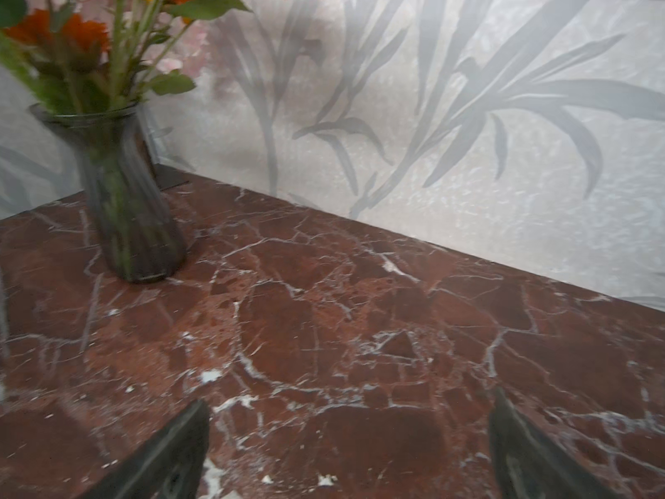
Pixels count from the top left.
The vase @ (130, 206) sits 37.9 cm from the camera.
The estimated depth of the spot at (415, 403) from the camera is 29.3 cm.
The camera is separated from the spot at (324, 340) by 35.3 cm.
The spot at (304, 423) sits 27.8 cm from the camera.
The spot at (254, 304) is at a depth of 39.6 cm.
